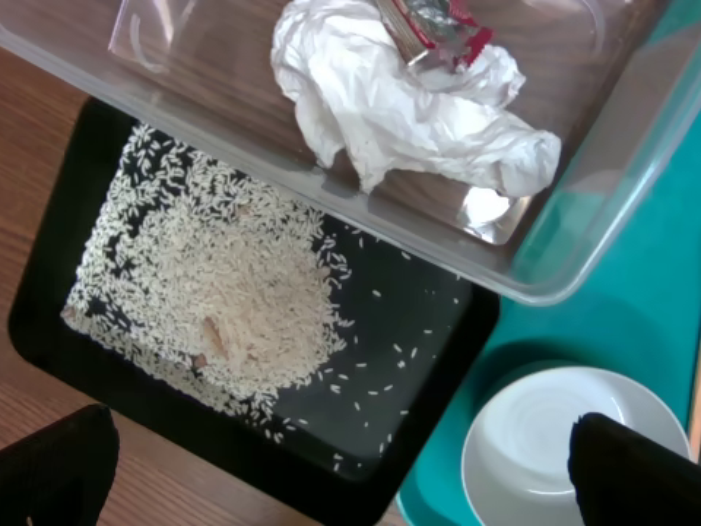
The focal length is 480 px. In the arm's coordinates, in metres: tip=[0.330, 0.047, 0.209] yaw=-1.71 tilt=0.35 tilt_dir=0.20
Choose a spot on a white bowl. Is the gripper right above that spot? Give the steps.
White bowl: at (514, 455)
Spot straight below the gripper: (386, 276)
Error right in the picture ≈ 0.084 m
Error up in the picture ≈ -0.111 m
Picture right, in the arm's axes = (cos(yaw), sin(yaw)) = (cos(-1.71), sin(-1.71)) = (-0.139, -0.990)
Picture up, in the arm's axes = (-sin(yaw), cos(yaw)) = (0.990, -0.139)
Move = error right * picture right + error up * picture up = 0.084 * (-0.139, -0.990) + (-0.111) * (0.990, -0.139) = (-0.122, -0.068) m
Target = tip + move = (0.330, 0.047) + (-0.122, -0.068) = (0.208, -0.021) m
Length of the move = sqrt((-0.122)^2 + (-0.068)^2) = 0.140 m
Lined up (within 0.02 m)? 0.140 >= 0.02, so no
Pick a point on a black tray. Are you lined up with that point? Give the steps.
Black tray: at (434, 301)
Spot straight below the gripper: (386, 276)
Error right in the picture ≈ 0.031 m
Error up in the picture ≈ -0.016 m
Picture right, in the arm's axes = (cos(yaw), sin(yaw)) = (cos(-1.71), sin(-1.71)) = (-0.139, -0.990)
Picture up, in the arm's axes = (-sin(yaw), cos(yaw)) = (0.990, -0.139)
Move = error right * picture right + error up * picture up = 0.031 * (-0.139, -0.990) + (-0.016) * (0.990, -0.139) = (-0.020, -0.028) m
Target = tip + move = (0.330, 0.047) + (-0.020, -0.028) = (0.310, 0.019) m
Length of the move = sqrt((-0.020)^2 + (-0.028)^2) = 0.034 m
Lined up (within 0.02 m)? 0.034 >= 0.02, so no
